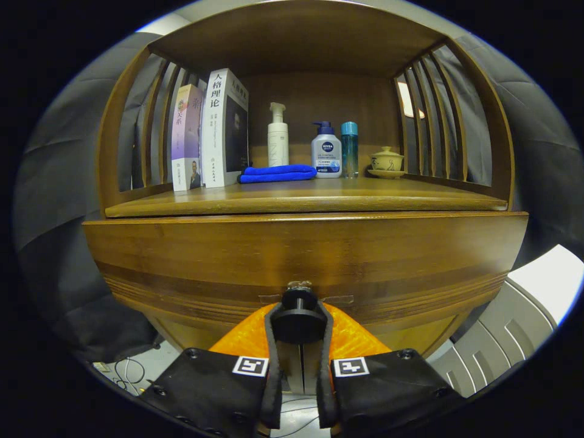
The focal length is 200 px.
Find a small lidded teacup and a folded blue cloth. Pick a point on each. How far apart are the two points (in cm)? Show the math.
Small lidded teacup: at (387, 161), depth ≈ 37.6 cm
Folded blue cloth: at (278, 173), depth ≈ 33.5 cm
Offset across the image ≈ 22.8 cm
Depth offset = 37.6 - 33.5 = 4.1 cm
Distance = sqrt(offset across the image^2 + depth offset^2) = sqrt(22.8^2 + 4.1^2) = 23.2 cm
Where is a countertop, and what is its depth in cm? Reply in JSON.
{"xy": [306, 201], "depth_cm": 15.4}
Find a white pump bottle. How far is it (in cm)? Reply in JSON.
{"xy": [277, 137], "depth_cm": 36.0}
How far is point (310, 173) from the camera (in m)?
0.337
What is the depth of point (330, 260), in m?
0.154
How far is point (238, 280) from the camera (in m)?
0.164
